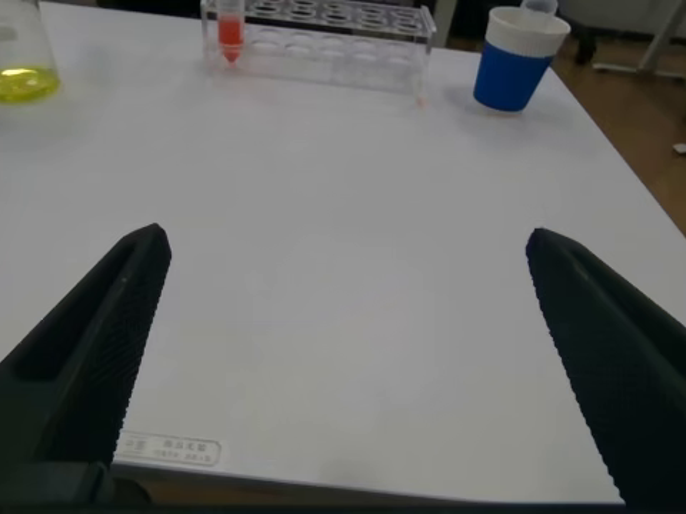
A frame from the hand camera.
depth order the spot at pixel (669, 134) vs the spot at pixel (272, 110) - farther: the spot at pixel (669, 134)
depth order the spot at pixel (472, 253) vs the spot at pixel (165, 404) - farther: the spot at pixel (472, 253)
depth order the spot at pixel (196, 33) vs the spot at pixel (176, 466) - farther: the spot at pixel (196, 33)
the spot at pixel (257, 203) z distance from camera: 0.348 m
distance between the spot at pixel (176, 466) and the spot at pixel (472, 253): 0.236 m
